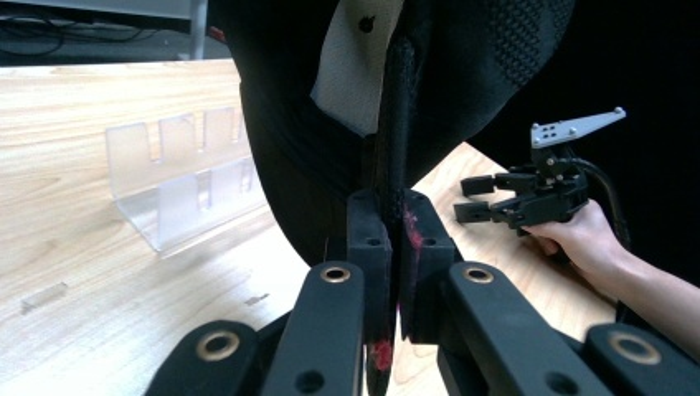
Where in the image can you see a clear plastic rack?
(185,177)

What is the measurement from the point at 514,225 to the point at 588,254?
0.255 ft

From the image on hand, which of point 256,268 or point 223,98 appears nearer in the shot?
point 256,268

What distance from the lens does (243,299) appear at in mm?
256

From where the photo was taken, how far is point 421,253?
77 millimetres

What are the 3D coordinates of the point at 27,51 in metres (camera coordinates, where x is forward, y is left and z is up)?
(1.401, 1.267, 0.574)

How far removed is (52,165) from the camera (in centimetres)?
28.5

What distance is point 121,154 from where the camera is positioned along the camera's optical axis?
0.259 meters

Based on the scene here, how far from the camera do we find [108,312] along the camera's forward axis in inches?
8.61

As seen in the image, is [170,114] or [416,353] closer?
[416,353]

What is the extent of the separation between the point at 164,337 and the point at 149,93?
0.980ft

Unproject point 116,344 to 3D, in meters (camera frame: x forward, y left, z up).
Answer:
(0.208, 0.136, -0.086)

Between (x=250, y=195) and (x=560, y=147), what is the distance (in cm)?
31.3

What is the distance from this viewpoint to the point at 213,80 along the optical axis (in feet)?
1.561

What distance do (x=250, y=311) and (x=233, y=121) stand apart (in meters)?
0.171

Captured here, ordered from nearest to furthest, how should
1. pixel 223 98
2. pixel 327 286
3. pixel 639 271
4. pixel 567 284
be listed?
pixel 327 286 < pixel 639 271 < pixel 567 284 < pixel 223 98

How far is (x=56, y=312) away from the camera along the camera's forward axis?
0.686ft

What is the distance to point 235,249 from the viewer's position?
0.286 meters
